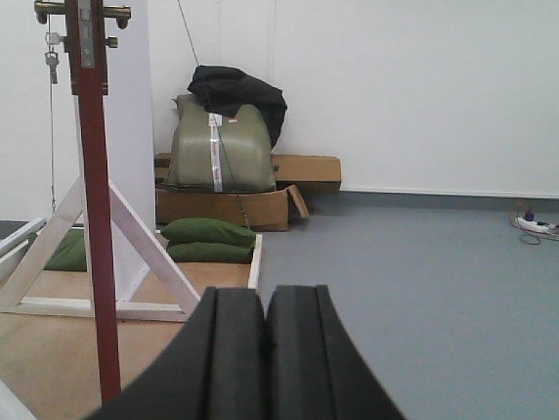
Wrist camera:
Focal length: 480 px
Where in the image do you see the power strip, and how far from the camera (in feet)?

[537, 224], 10ft

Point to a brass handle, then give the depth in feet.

[116, 14], 3ft

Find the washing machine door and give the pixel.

washing machine door not found

